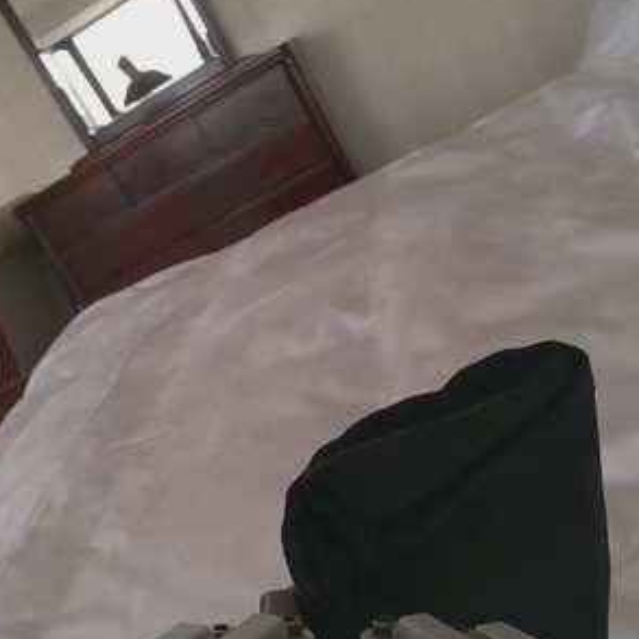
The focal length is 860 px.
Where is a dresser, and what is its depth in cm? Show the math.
Position in the image: (243, 151)
Opposite edges: (49, 252), (316, 109)
Size in pixels = √((316 - 49)² + (252 - 109)²) = 303 px
True size ≈ 111.0 cm
Depth = focal length × true size / size in pixels = 860 × 111.0 / 303 = 315.0 cm
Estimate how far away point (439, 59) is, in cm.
326.0
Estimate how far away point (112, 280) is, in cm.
322.3
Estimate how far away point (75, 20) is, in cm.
323.7
